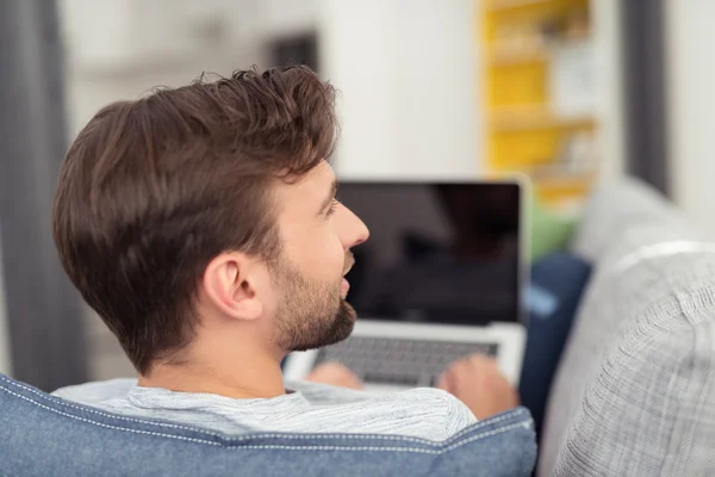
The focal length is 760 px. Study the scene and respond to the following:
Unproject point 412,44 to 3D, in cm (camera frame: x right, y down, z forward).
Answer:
(37, -129, 510)

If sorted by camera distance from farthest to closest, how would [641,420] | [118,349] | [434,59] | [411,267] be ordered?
[434,59], [118,349], [411,267], [641,420]

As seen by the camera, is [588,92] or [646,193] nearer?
[646,193]

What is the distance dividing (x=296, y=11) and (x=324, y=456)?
3.73 m

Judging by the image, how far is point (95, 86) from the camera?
8.62 ft

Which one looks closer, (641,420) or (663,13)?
(641,420)

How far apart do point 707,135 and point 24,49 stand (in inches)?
134

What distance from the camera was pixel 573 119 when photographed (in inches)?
175

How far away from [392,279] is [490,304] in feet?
0.74

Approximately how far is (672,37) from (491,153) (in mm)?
1180

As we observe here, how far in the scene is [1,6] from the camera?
2.09 meters

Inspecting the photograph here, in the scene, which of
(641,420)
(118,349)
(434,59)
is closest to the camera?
(641,420)

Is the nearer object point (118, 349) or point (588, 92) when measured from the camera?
point (118, 349)

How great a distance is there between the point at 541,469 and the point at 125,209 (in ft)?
2.21

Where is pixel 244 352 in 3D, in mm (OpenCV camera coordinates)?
(-116, 118, 790)

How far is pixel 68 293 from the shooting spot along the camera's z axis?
2287 millimetres

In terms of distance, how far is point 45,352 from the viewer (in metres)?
2.23

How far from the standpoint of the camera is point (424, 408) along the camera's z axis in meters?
0.70

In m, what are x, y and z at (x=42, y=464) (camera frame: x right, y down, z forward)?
(-0.25, 0.18, 0.60)

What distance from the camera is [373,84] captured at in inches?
187

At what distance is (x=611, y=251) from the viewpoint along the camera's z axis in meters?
1.36

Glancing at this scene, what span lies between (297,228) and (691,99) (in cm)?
389

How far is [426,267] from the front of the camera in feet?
5.61
